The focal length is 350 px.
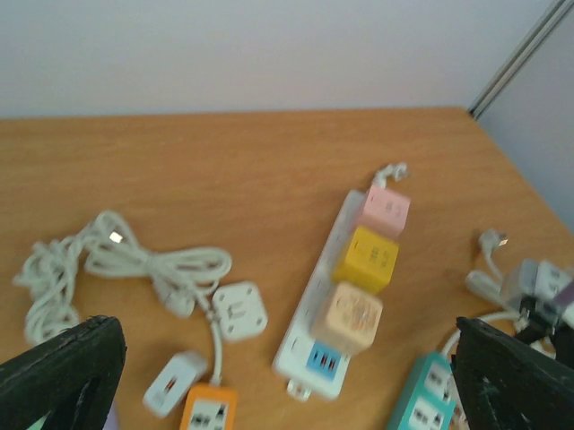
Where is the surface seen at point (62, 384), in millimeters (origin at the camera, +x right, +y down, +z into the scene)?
(-46, 35, 71)

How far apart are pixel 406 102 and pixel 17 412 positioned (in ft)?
2.81

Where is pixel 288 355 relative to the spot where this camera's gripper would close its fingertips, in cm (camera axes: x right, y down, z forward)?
(0.4, 12.5, 29.4)

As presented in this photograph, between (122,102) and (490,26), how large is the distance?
70.7 cm

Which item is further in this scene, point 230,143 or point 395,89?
point 395,89

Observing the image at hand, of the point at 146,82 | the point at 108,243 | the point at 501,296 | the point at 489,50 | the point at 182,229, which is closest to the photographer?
the point at 501,296

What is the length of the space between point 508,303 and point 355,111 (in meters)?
0.56

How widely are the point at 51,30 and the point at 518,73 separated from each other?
899 mm

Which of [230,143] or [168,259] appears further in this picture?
[230,143]

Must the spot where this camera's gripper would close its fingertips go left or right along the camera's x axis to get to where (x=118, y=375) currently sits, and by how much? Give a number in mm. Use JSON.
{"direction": "left", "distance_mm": 46}

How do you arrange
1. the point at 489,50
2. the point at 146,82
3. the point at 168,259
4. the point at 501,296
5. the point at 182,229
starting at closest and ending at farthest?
1. the point at 501,296
2. the point at 168,259
3. the point at 182,229
4. the point at 146,82
5. the point at 489,50

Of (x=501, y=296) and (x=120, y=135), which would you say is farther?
(x=120, y=135)

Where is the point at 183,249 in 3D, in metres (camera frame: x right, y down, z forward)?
(-0.135, 0.050, 0.469)

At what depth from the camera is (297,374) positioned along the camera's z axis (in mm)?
379

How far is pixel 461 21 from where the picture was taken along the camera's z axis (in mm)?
655

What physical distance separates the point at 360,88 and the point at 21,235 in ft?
2.06

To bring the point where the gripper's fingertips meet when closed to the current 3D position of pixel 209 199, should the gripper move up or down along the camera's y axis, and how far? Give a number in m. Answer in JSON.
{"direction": "up", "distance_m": 0.053}

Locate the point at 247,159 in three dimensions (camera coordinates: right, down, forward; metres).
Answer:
(-0.062, -0.088, 0.591)

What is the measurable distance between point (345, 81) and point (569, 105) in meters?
0.46

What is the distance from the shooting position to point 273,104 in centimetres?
67.9

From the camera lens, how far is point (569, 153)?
71.0 cm

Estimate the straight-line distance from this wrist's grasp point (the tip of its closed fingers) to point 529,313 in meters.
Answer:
0.24

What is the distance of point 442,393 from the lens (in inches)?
15.90

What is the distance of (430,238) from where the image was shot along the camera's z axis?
581mm

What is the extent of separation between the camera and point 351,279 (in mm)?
428

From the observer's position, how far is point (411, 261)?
545 millimetres

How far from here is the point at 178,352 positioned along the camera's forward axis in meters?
0.39
